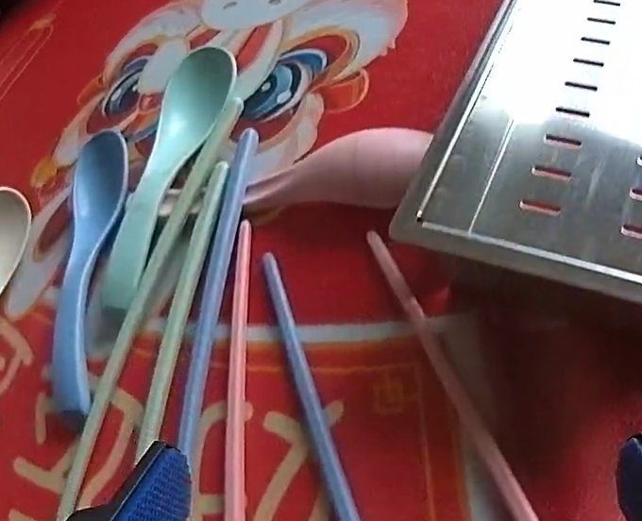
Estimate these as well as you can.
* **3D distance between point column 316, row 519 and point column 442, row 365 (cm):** 6
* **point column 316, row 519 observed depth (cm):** 17
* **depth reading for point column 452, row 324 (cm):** 19
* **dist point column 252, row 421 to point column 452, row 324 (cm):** 8
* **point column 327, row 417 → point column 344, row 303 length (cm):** 4
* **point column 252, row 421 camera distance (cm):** 20
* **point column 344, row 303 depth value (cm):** 21
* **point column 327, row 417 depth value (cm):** 19
